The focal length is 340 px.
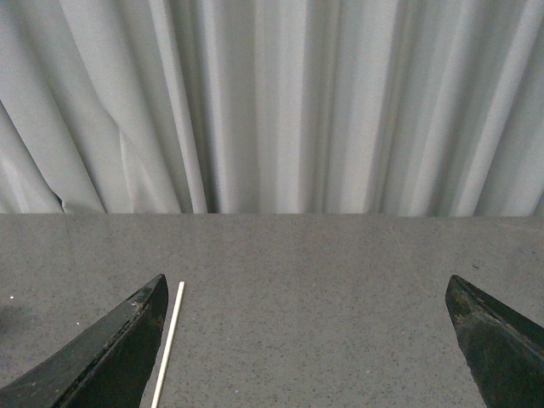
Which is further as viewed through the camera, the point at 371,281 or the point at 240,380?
the point at 371,281

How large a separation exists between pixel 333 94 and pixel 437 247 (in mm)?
328

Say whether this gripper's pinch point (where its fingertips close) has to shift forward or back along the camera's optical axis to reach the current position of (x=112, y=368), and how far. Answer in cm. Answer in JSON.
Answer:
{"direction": "back", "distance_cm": 3.0}

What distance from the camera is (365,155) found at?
62.5 centimetres

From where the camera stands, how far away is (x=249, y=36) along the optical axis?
560 millimetres

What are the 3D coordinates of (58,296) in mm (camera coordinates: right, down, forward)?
(-312, 129, 489)

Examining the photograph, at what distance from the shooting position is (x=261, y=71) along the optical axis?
0.595m

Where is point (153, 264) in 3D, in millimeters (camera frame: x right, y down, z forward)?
(-193, 92, 548)

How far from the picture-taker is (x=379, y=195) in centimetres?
71.8

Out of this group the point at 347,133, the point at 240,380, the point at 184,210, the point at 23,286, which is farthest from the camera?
the point at 184,210

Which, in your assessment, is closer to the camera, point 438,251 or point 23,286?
point 23,286

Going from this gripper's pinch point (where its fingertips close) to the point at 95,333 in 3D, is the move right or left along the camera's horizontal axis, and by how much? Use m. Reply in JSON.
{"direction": "left", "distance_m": 0.046}

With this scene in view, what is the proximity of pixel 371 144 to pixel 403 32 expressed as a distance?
183 mm

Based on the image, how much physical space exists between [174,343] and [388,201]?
0.523 m

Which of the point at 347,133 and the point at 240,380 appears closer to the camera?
the point at 240,380

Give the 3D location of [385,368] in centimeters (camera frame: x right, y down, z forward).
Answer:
(13.0, 18.5, 38.7)

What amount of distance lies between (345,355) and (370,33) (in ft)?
1.540

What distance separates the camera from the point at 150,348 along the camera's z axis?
3.43 inches

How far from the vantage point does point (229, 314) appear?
1.500 ft

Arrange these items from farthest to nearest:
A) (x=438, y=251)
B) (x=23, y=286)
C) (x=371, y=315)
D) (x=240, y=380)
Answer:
(x=438, y=251) → (x=23, y=286) → (x=371, y=315) → (x=240, y=380)

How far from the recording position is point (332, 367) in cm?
38.8

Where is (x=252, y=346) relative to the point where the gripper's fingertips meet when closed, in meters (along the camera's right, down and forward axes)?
(-0.033, 0.147, 0.313)

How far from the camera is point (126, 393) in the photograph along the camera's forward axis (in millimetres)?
77

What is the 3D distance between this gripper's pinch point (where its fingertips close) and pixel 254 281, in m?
0.422

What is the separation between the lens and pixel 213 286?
50.5cm

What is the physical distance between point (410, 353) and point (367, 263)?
0.166 metres

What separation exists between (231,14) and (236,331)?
0.469 meters
